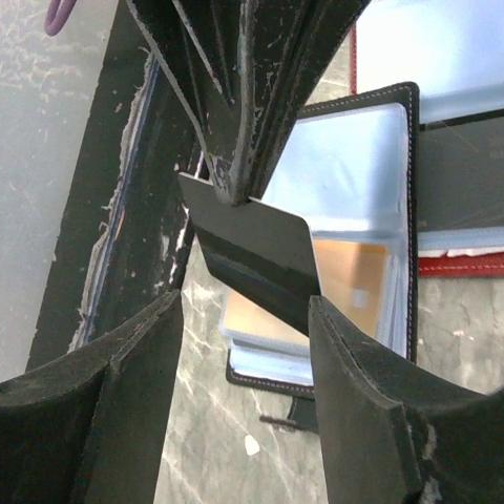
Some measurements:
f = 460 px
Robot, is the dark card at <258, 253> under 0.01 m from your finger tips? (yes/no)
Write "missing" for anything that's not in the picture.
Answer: No
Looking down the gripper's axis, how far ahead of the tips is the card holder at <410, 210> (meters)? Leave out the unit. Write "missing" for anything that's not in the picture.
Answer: 0.072
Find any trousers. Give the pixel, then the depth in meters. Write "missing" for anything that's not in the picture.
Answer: missing
